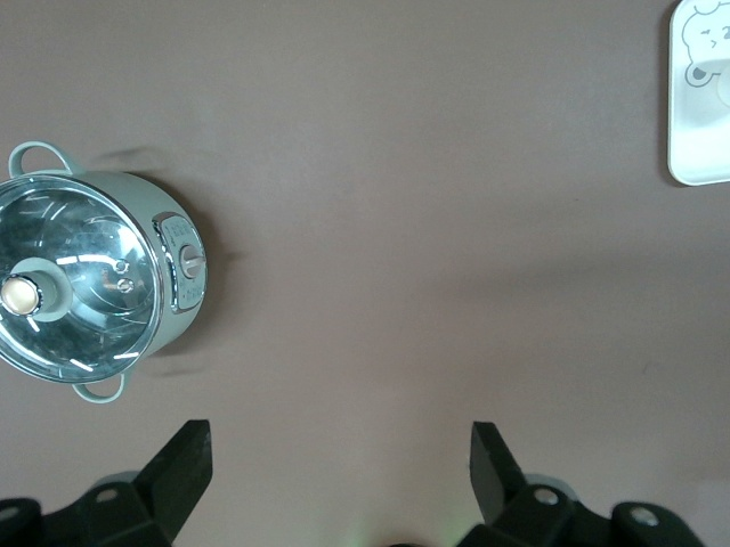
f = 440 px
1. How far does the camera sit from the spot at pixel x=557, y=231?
I'd estimate 0.578m.
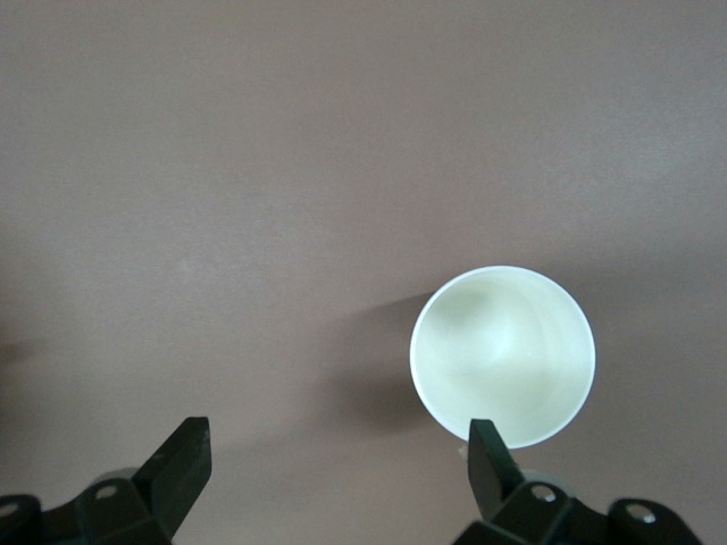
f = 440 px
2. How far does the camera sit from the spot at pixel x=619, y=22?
I'd estimate 0.263m.
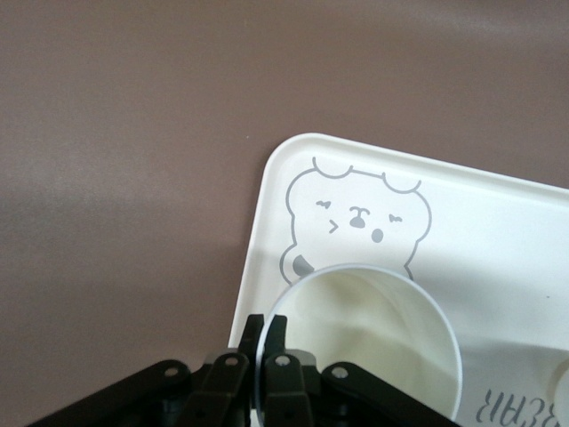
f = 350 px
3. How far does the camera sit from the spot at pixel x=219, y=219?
I'd estimate 0.235m.
